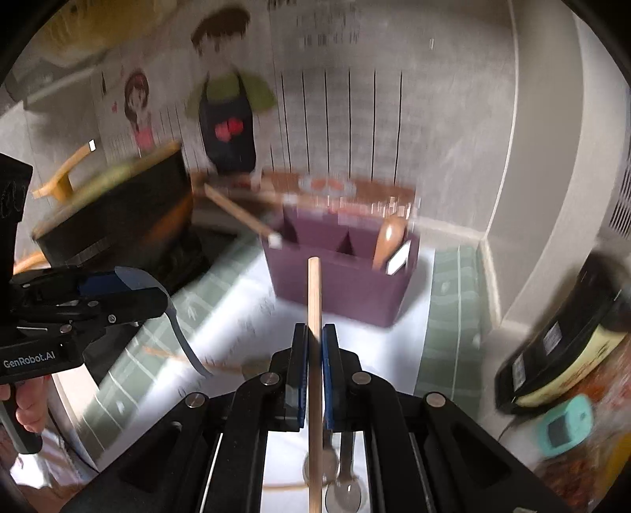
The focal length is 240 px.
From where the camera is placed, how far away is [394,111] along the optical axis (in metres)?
0.30

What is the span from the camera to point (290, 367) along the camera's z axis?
0.283 ft

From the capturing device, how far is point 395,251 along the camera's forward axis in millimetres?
296

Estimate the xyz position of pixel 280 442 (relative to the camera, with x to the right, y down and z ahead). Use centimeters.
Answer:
(-3.5, 17.8, 20.0)

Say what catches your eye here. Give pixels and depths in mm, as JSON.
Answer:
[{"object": "purple organizer", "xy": [343, 276], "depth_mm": 271}, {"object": "wooden chopstick", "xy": [314, 299], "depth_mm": 131}, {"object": "wooden utensil", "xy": [389, 240], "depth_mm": 288}]

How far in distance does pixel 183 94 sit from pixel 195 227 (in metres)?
0.34

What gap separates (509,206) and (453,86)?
19.5 centimetres

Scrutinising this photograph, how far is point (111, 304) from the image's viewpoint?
93mm

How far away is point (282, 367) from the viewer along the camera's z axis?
3.53 inches

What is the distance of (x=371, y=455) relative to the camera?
50 millimetres

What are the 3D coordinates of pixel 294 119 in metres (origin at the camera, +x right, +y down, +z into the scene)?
(-0.038, -0.266, 0.378)

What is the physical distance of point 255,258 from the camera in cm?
42.5

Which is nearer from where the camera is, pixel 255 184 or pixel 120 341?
pixel 120 341

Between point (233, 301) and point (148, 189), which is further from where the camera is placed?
point (233, 301)

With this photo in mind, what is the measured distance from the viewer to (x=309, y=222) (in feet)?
1.10

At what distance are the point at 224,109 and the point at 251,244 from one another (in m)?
0.30

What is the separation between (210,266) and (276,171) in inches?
9.10

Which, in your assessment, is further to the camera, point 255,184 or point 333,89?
point 255,184
